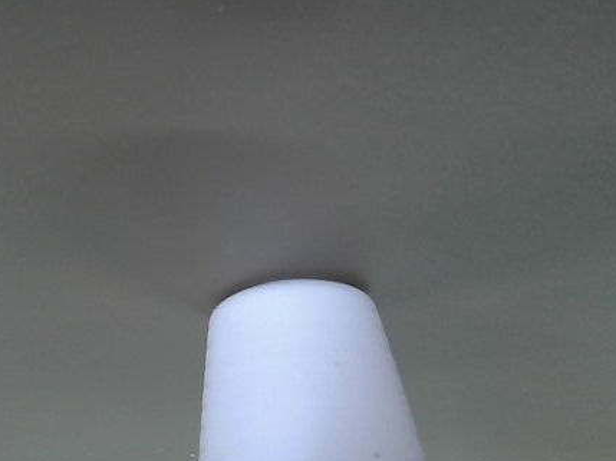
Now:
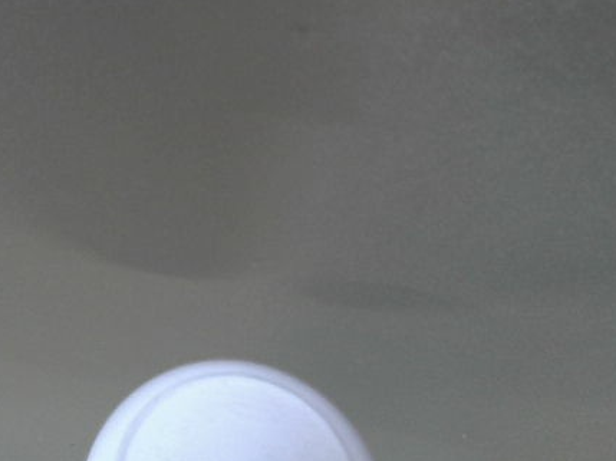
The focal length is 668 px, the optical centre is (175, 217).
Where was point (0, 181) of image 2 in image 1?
[41, 343]
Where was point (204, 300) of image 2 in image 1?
[189, 372]
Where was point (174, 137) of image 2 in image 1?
[147, 315]
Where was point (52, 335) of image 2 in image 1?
[87, 401]
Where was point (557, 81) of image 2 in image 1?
[354, 275]
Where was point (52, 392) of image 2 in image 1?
[92, 428]
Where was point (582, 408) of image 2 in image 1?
[469, 384]
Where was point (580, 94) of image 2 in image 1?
[369, 277]
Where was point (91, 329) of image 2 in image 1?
[114, 395]
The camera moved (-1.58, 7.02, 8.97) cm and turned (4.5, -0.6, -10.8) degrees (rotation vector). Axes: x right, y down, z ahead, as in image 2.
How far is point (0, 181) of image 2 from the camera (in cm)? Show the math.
Same point in image 1: (41, 343)
Lens distortion: small
Corrected for the turn = (41, 343) rotated by (-4.5, 0.6, 10.8) degrees = (20, 370)
Shift in y = 370 - 181 = 189 px
Pixels from centre = 370 - 217 = 153 px
Depth = (focal length * move down - pixels from centre * move ahead) / shift = (668 * 7.02 - 153 * 8.97) / 189 = (4689.36 - 1372.41) / 189 = 3316.95 / 189 = 17.6 cm
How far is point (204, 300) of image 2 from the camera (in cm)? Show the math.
Same point in image 1: (189, 372)
Lens distortion: small
Corrected for the turn = (189, 372) rotated by (-4.5, 0.6, 10.8) degrees = (161, 429)
Shift in y = 429 - 300 = 129 px
Pixels from centre = 429 - 217 = 212 px
Depth = (focal length * move down - pixels from centre * move ahead) / shift = (668 * 7.02 - 212 * 8.97) / 129 = (4689.36 - 1901.64) / 129 = 2787.72 / 129 = 21.6 cm
